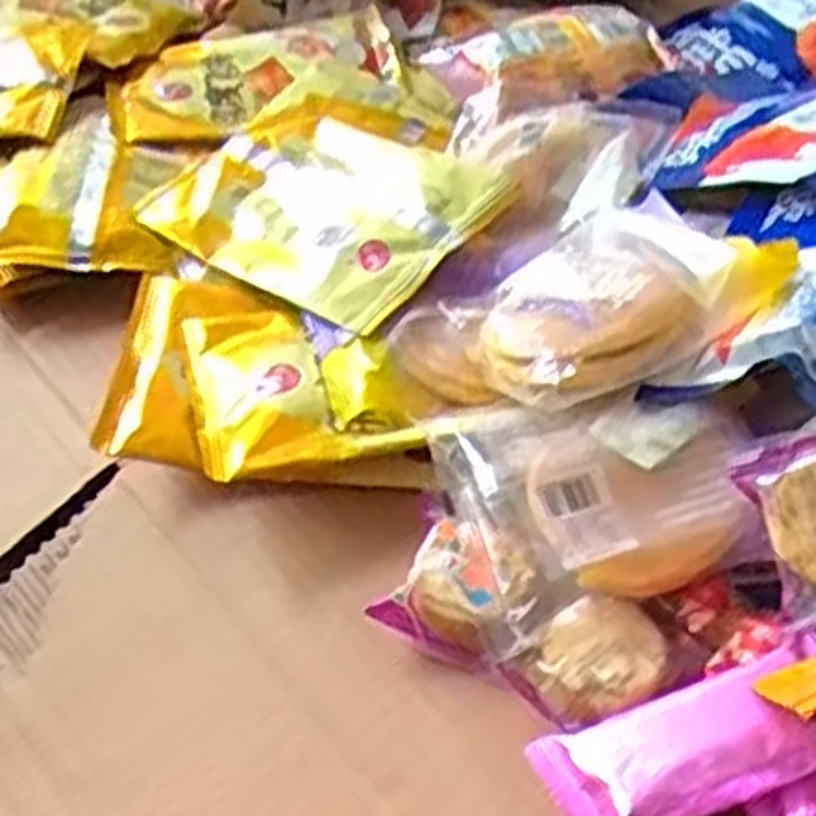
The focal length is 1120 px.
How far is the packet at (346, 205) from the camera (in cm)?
50.6
